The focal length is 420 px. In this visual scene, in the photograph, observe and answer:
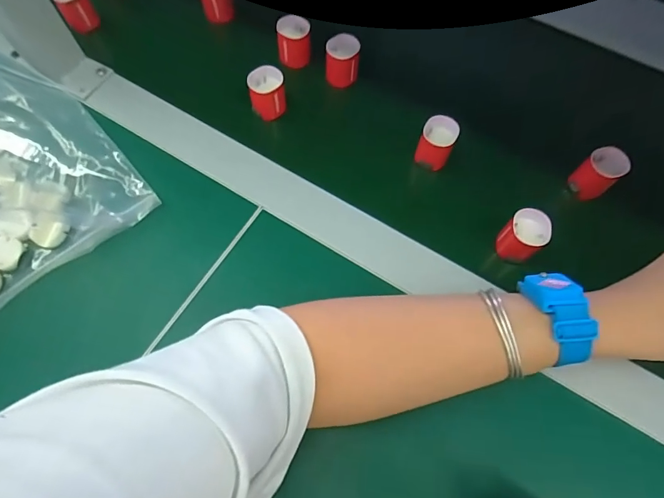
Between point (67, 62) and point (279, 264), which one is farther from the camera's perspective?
point (67, 62)

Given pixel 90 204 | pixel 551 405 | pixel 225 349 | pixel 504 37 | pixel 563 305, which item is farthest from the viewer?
pixel 504 37

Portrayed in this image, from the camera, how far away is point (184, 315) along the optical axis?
1.009 ft

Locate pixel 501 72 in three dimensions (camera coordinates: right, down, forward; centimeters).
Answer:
(23.6, -24.6, 58.6)

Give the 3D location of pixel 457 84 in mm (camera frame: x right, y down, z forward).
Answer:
(186, -243, 620)

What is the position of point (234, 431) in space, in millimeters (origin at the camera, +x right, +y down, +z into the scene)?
(-40, 76, 174)

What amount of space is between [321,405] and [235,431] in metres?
0.07

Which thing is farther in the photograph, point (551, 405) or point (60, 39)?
point (60, 39)

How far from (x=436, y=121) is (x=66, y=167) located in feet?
1.00

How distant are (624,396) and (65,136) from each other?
18.62 inches

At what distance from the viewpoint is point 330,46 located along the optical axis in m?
0.39

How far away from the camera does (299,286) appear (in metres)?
0.33

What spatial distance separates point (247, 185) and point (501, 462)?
0.28 m

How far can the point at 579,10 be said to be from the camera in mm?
701

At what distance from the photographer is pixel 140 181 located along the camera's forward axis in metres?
0.34

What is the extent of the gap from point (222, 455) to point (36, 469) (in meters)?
0.07

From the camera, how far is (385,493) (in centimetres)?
26.3

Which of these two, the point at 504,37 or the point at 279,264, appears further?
the point at 504,37

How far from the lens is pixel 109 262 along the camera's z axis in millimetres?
325

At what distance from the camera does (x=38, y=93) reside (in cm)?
37.4

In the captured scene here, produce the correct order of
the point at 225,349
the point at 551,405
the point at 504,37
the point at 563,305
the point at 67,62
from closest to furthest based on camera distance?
the point at 225,349
the point at 563,305
the point at 551,405
the point at 67,62
the point at 504,37

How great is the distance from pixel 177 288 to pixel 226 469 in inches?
8.32

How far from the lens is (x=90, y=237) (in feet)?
1.04
